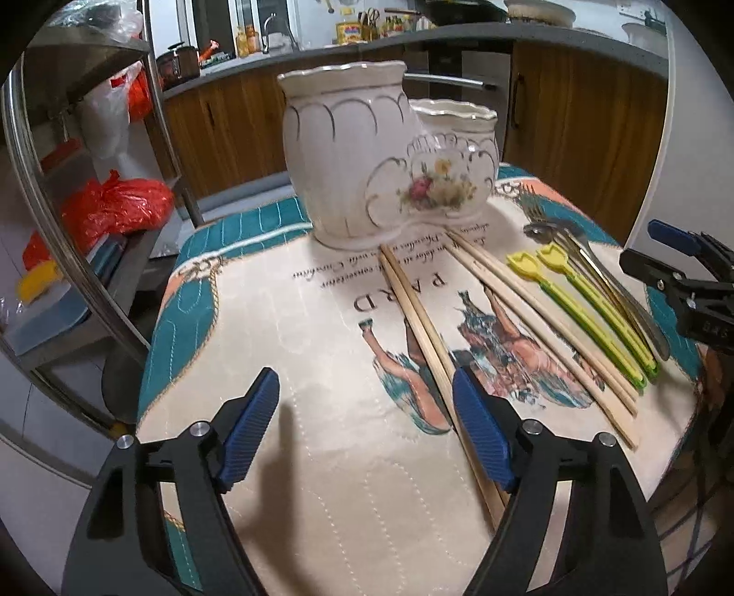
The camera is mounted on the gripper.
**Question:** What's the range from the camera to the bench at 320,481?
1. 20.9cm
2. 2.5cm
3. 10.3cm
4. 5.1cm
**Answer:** 3

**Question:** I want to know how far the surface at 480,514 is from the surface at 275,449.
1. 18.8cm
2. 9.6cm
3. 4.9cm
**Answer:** 2

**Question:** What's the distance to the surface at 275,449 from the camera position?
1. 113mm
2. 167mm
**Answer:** 1

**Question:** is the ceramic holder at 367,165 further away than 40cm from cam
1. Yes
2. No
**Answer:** 2

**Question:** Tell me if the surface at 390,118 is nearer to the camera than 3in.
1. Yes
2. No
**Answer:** 2

